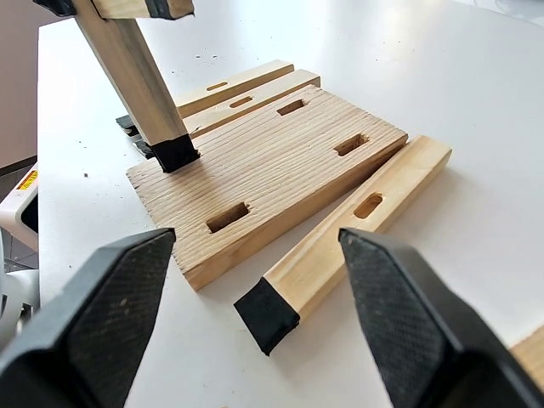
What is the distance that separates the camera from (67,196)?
0.26 metres

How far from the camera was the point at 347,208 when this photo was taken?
0.19 meters

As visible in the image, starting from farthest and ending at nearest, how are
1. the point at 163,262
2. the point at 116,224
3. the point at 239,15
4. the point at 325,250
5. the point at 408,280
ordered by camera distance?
the point at 239,15 → the point at 116,224 → the point at 325,250 → the point at 163,262 → the point at 408,280

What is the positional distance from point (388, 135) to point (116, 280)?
238mm

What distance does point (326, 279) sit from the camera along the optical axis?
0.16m

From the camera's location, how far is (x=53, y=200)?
0.26 meters

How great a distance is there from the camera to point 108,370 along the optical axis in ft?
0.21

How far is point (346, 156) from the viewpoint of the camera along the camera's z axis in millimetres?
221

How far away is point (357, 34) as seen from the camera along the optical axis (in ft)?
1.42

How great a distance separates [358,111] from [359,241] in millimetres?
216

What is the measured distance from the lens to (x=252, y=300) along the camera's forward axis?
15.9 centimetres

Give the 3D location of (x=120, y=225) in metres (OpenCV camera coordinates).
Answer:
(-0.130, 0.006, 0.232)

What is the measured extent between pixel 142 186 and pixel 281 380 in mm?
187

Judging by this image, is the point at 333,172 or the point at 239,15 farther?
the point at 239,15

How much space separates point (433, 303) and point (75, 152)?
1.231ft

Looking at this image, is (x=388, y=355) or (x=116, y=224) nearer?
(x=388, y=355)

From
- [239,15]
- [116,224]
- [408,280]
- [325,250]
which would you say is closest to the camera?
[408,280]

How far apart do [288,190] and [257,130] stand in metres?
0.09

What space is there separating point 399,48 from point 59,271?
50.2cm

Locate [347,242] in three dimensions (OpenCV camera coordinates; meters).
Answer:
(0.031, 0.009, 0.096)

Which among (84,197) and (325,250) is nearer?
(325,250)

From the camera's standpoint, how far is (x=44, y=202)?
0.26 metres

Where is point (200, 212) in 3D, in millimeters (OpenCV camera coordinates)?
(-51, -5, 201)
